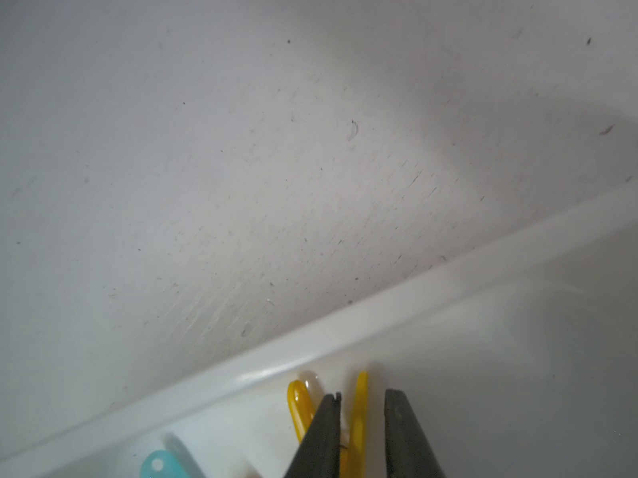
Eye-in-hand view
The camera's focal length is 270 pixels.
Could you figure out which of the surface at (42, 92) and the surface at (42, 379) is farther away?
The surface at (42, 92) sits farther back.
The surface at (203, 47) is how far from the camera? Answer in centimeters. A rough figure will do.
It's roughly 14 cm from the lens.
Work out whether the surface at (359, 353) or the surface at (24, 169) is the more distant one.
That's the surface at (24, 169).
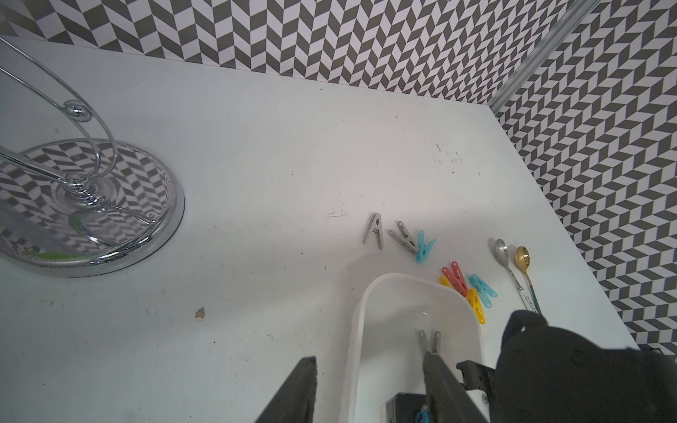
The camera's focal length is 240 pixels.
Could you figure out which of the surface at (596, 159) and the surface at (270, 114) is farther away?
The surface at (596, 159) sits farther back.
The surface at (283, 257) is how far from the camera? Answer in centimeters. A rough figure will do.
It's roughly 31 cm from the lens.
Work out whether the surface at (585, 47) or the surface at (346, 179) is the more distant one.
That's the surface at (585, 47).
